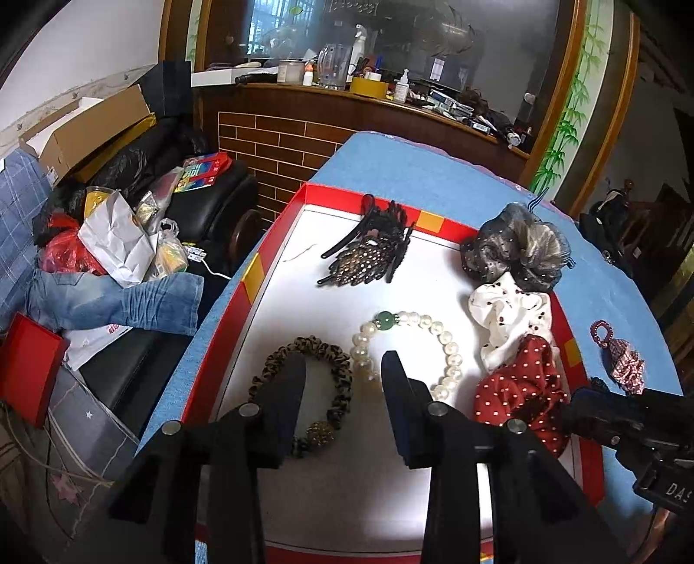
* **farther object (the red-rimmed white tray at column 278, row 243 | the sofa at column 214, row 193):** The sofa
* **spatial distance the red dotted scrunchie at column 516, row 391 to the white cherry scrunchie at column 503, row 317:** 0.054 m
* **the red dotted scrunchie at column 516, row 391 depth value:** 0.116 m
